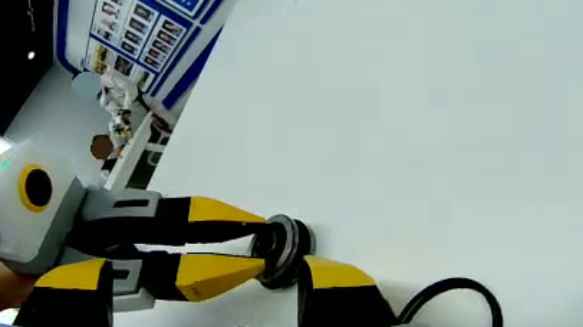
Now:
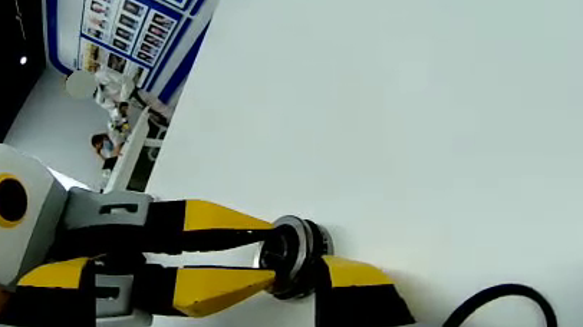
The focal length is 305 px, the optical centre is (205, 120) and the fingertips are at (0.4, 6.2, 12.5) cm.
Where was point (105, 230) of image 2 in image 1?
[118, 221]
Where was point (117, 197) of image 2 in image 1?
[128, 193]
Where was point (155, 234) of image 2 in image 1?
[163, 224]
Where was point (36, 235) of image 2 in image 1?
[57, 221]
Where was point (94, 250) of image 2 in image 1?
[108, 239]
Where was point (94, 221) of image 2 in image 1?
[108, 213]
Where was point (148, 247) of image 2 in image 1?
[156, 238]
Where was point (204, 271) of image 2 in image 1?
[204, 257]
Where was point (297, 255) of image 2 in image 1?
[284, 247]
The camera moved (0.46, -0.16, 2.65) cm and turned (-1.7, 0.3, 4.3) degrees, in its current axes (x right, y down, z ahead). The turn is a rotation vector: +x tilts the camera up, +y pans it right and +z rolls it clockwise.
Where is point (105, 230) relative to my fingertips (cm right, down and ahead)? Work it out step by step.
In image 1: (118, 221)
Lens distortion: too large to triangulate
Depth by eye ~ 15.7 cm
Right of the camera ~ -5.6 cm
Down from the camera ~ 6.2 cm
Offset = (right, down, depth) - fingertips = (-5.6, 6.2, 15.7) - (0.4, 6.2, 12.5) = (-6.0, 0.0, 3.2) cm
Between the fingers? no
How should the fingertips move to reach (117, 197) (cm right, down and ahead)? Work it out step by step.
In image 1: (128, 193)
Lens distortion: too large to triangulate
Depth by eye ~ 17.8 cm
Right of the camera ~ -5.5 cm
Down from the camera ~ 4.8 cm
Offset = (right, down, depth) - fingertips = (-5.5, 4.8, 17.8) - (0.4, 6.2, 12.5) = (-5.9, -1.4, 5.3) cm
Between the fingers? no
